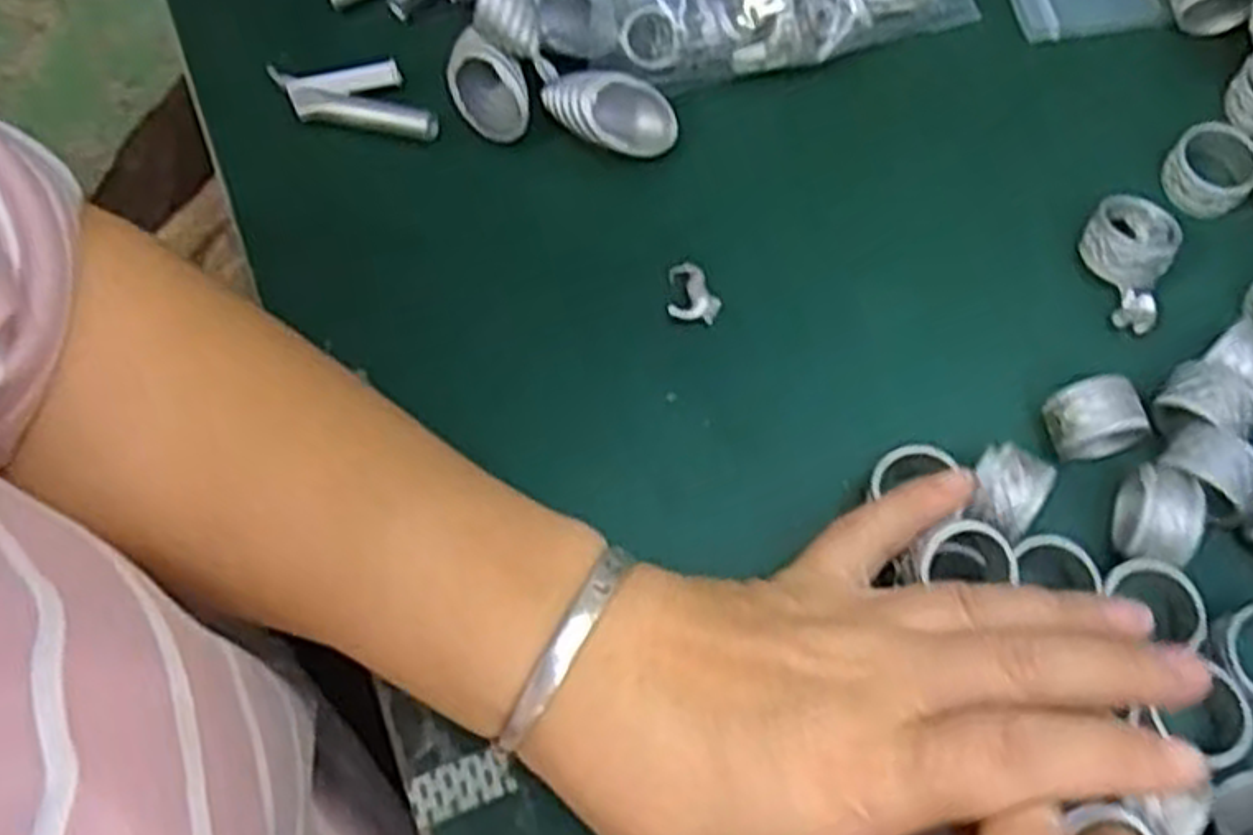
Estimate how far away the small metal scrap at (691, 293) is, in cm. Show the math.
Endpoints: (688, 261), (688, 325)
Physical span ≈ 2.1 cm
Span in the image = 325 − 261 = 64 px
Focal length ≈ 1130 px
Depth = focal length × physical span / span in the image = 1130 × 2.1 / 64 = 37.1 cm
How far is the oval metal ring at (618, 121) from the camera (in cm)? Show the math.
Endpoints: (544, 84), (677, 140)
Physical span ≈ 5.0 cm
Span in the image = √((677 − 544)² + (140 − 84)²) = 144 px
Depth = focal length × physical span / span in the image = 1130 × 5.0 / 144 = 39.2 cm
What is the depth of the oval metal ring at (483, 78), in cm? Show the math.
Endpoints: (483, 37), (483, 139)
Physical span ≈ 3.6 cm
Span in the image = 139 − 37 = 102 px
Depth = focal length × physical span / span in the image = 1130 × 3.6 / 102 = 39.9 cm
